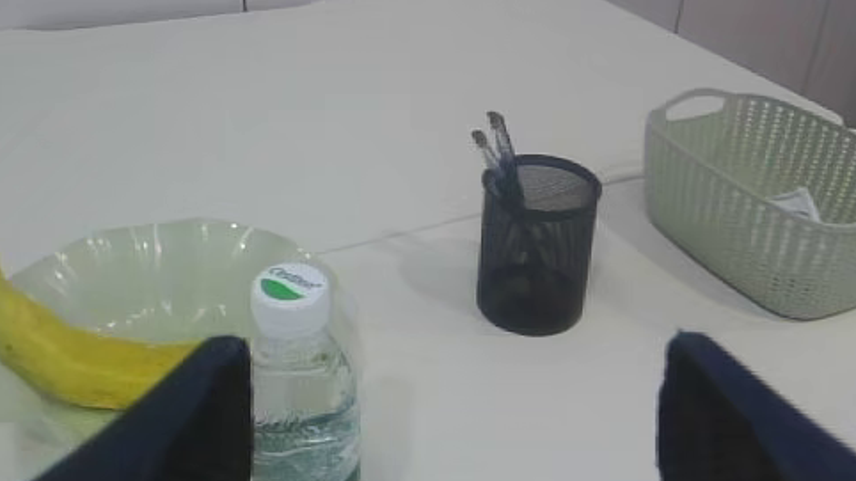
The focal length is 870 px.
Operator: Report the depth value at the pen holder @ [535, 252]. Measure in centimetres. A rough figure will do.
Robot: approx. 59cm
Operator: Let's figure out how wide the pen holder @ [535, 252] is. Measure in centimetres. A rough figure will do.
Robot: approx. 8cm
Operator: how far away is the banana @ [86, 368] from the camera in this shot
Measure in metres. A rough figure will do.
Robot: approx. 0.52m
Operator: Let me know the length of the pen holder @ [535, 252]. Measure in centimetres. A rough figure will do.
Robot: approx. 13cm
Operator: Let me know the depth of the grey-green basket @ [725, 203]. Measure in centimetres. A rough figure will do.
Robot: approx. 66cm
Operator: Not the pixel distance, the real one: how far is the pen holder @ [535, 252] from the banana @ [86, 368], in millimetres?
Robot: approx. 290mm
